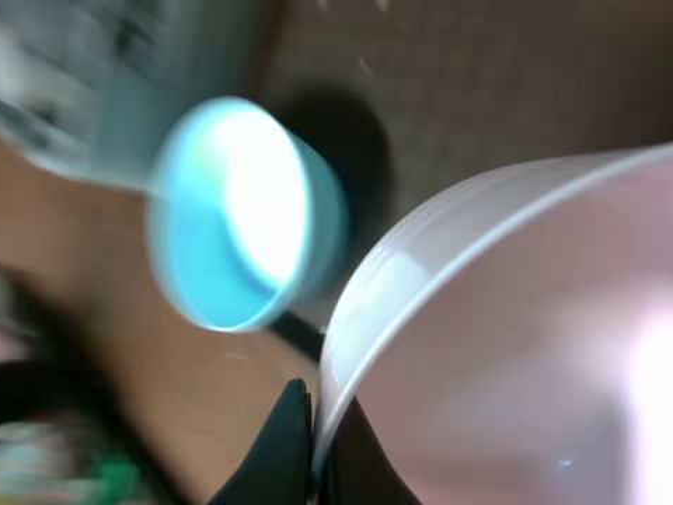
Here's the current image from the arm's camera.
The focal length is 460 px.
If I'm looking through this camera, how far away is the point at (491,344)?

126 millimetres

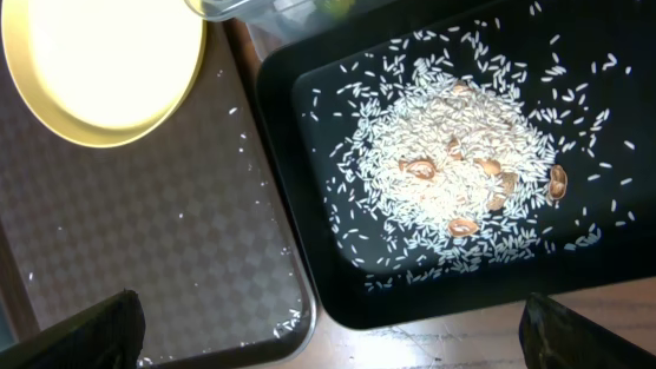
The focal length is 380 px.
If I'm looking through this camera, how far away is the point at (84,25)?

311 millimetres

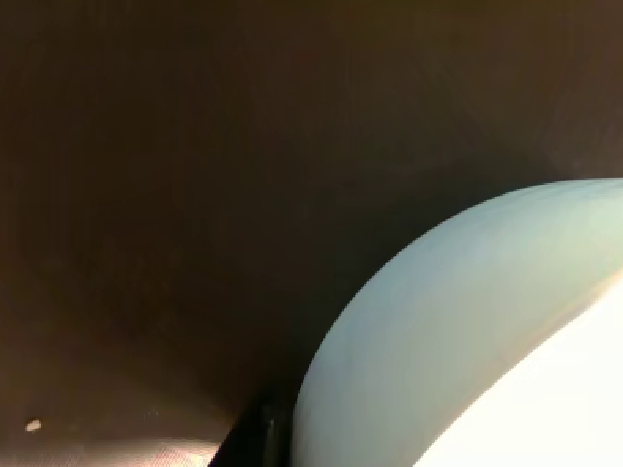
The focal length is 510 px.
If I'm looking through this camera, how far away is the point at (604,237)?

66 millimetres

